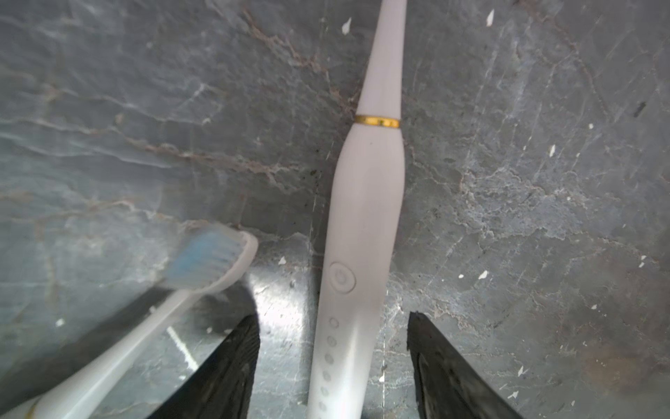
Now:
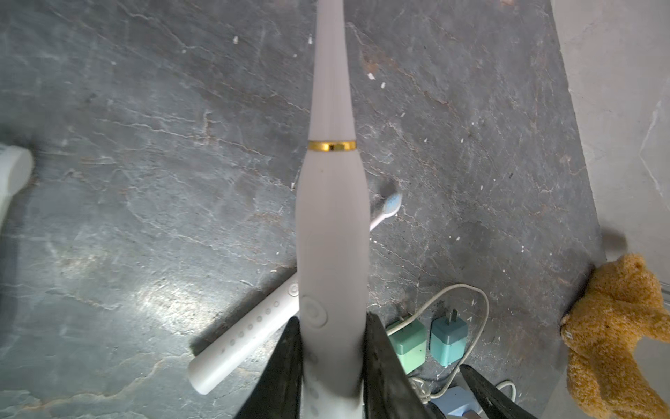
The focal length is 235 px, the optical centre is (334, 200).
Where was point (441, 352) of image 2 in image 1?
out of view
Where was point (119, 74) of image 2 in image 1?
out of view
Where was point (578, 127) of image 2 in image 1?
out of view
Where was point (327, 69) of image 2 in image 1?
moved
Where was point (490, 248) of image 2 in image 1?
[567, 276]
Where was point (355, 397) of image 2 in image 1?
moved
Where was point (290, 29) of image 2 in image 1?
out of view
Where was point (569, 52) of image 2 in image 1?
out of view
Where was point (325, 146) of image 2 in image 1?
moved
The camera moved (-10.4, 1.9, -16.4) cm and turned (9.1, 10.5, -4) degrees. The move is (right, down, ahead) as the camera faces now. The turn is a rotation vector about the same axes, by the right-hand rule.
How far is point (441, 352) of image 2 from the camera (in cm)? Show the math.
Same point in image 1: out of view, so can't triangulate
Estimated depth ≈ 28.8 cm
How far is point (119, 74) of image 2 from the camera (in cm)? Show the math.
Same point in image 1: out of view, so can't triangulate
Estimated depth ≈ 13.4 cm
